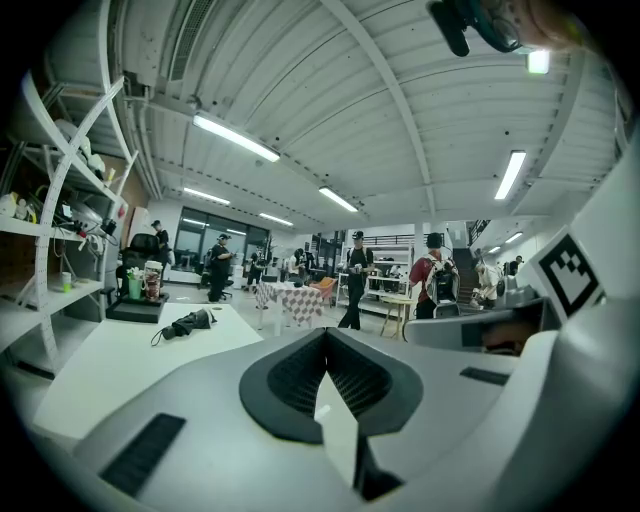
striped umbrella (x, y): no striped umbrella in this image
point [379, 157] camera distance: 2.08 meters
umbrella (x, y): [189, 322]
